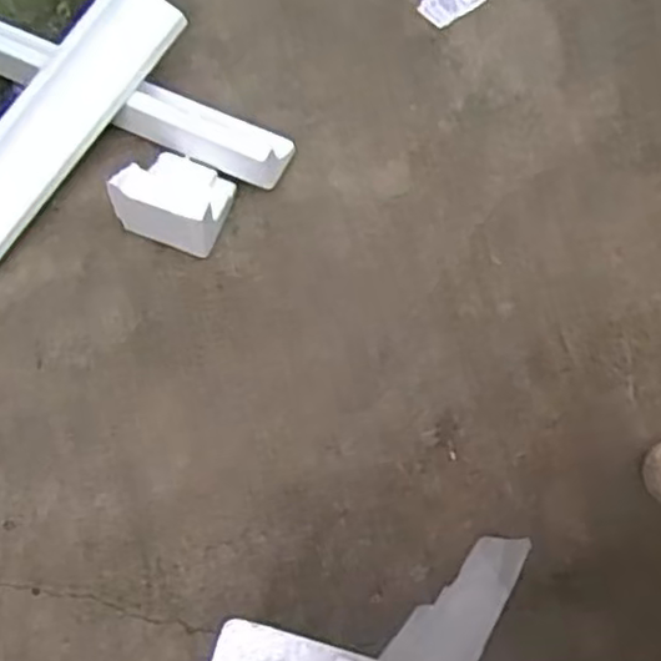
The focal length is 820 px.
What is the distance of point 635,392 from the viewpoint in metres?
0.999

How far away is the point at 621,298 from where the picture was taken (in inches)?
40.69

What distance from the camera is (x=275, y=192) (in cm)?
104.3

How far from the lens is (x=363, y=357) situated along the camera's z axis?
985 millimetres

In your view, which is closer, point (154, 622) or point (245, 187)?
point (154, 622)

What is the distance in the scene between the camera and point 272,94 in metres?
1.109

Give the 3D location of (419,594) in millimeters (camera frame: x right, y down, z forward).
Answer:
(96, 288, 897)

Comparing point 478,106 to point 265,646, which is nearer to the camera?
point 265,646

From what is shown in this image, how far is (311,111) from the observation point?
1.101 m

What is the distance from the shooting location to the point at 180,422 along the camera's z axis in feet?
3.109

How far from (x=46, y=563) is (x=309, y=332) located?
40.0 cm

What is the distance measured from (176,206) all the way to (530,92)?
507mm

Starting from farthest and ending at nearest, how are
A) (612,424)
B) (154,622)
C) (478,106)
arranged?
1. (478,106)
2. (612,424)
3. (154,622)

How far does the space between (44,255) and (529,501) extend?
64.6cm

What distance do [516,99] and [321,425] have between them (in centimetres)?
51.5

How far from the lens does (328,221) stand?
103.9cm

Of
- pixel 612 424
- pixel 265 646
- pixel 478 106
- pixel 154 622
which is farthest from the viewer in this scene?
pixel 478 106

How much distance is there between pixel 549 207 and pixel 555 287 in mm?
106

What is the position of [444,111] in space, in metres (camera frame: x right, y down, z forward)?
(0.148, -0.287, 1.109)

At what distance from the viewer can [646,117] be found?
1101 millimetres

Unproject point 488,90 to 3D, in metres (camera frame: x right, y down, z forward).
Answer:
(0.207, -0.317, 1.123)

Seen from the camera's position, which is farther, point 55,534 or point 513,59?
point 513,59

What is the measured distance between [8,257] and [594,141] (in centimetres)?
75.6
